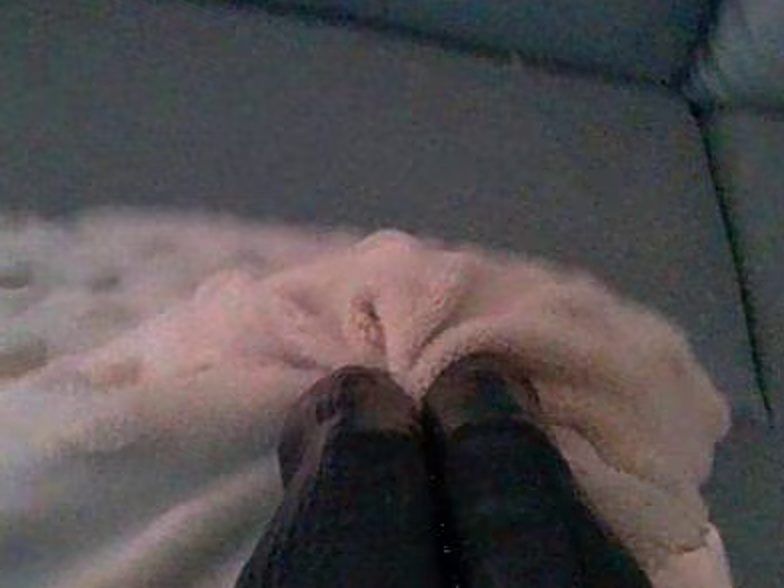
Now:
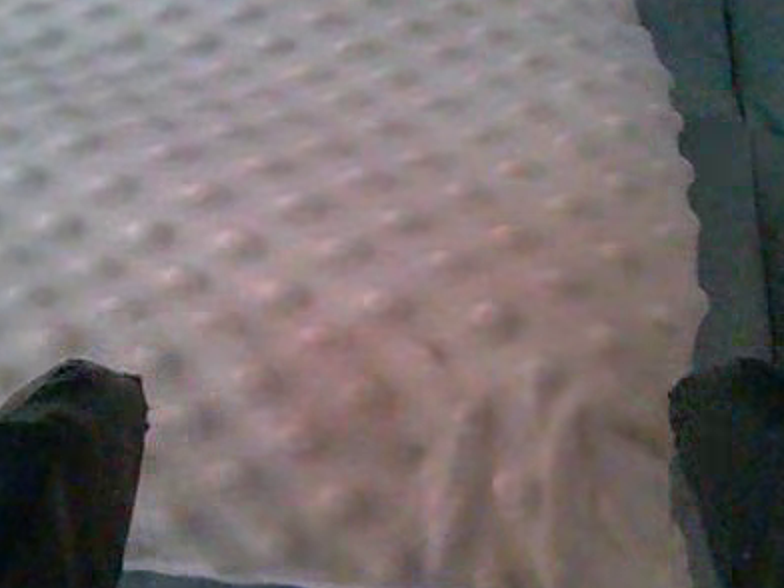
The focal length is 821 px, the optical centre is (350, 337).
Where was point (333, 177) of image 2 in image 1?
hidden
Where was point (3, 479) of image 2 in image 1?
on the gripper
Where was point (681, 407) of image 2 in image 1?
on the gripper
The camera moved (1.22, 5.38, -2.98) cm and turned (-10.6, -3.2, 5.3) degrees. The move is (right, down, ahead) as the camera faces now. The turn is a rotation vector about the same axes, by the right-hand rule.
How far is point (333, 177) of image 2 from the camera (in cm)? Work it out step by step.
Match in image 1: hidden, so can't triangulate
Estimated depth: about 23.7 cm
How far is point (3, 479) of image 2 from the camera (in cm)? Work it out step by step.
Match in image 1: it moves with the camera, so can't triangulate
Estimated depth: about 6.9 cm
